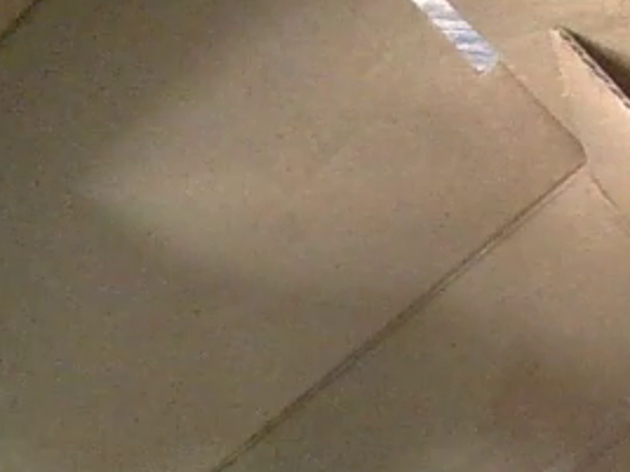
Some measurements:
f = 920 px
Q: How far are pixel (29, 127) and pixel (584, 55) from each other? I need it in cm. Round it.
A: 9cm
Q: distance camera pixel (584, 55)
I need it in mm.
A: 138mm
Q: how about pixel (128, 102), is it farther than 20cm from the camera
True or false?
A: false
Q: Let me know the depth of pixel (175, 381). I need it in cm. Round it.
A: 18cm
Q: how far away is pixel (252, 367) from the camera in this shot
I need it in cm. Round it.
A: 19cm
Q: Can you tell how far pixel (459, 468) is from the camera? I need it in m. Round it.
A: 0.17m
